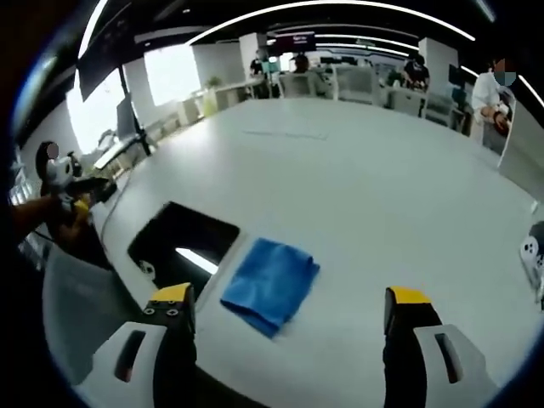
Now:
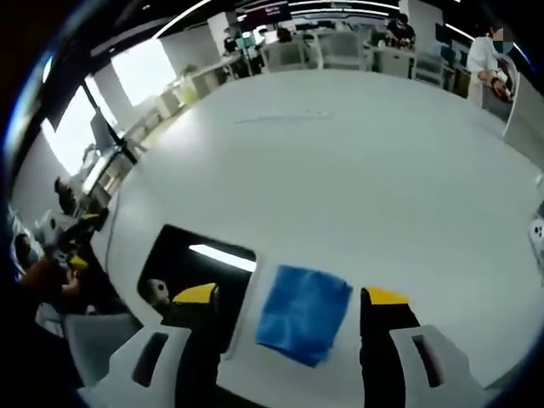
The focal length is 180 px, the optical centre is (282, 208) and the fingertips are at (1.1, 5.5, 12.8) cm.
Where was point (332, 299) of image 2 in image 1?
[297, 271]
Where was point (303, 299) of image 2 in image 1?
[271, 268]
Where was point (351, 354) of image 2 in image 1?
[312, 330]
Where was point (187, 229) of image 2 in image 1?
[187, 207]
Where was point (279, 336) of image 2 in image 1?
[243, 296]
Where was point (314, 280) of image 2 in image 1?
[283, 252]
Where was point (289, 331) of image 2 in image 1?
[253, 295]
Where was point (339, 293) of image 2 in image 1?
[304, 267]
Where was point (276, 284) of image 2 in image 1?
[251, 252]
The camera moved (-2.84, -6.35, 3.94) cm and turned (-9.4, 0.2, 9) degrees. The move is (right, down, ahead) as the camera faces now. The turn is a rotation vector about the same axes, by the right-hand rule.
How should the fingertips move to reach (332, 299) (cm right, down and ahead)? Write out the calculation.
Same point in image 1: (297, 271)
Lens distortion: too large to triangulate
Estimated depth ≈ 17.7 cm
Right of the camera ≈ 5.7 cm
Down from the camera ≈ 10.2 cm
Offset = (right, down, depth) − fingertips = (5.7, 10.2, 17.7) − (1.1, 5.5, 12.8) = (4.6, 4.7, 4.9) cm
Between the fingers? no
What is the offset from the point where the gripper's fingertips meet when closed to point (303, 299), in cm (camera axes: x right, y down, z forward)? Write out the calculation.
Same point in image 1: (271, 268)
Lens distortion: too large to triangulate
Estimated depth ≈ 18.2 cm
Right of the camera ≈ 2.4 cm
Down from the camera ≈ 10.2 cm
Offset = (right, down, depth) − fingertips = (2.4, 10.2, 18.2) − (1.1, 5.5, 12.8) = (1.3, 4.7, 5.4) cm
Between the fingers? no
